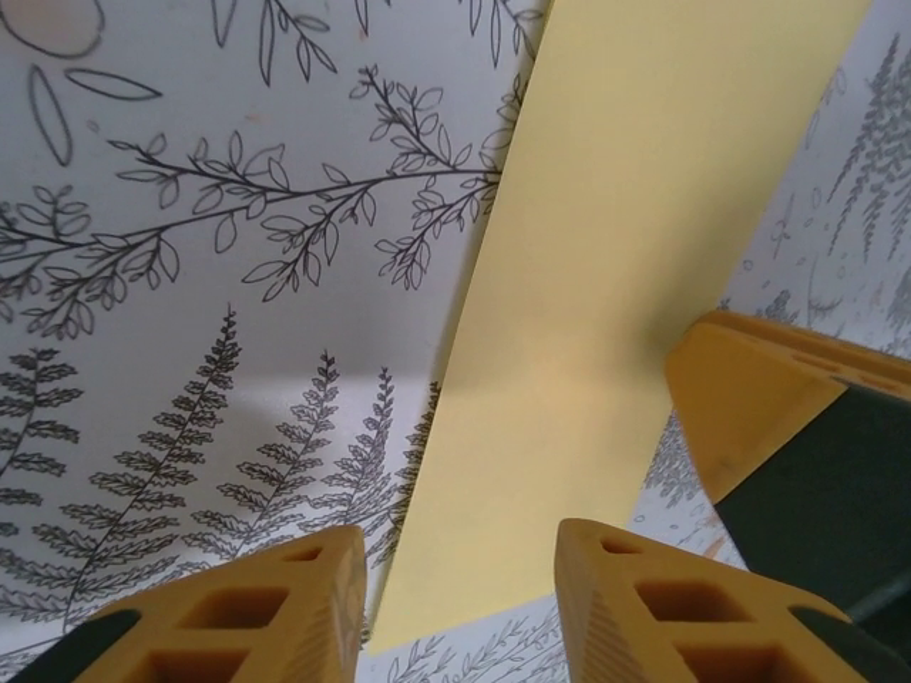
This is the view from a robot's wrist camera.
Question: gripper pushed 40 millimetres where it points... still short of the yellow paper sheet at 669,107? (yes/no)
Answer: yes

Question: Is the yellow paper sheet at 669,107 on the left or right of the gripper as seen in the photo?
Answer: right

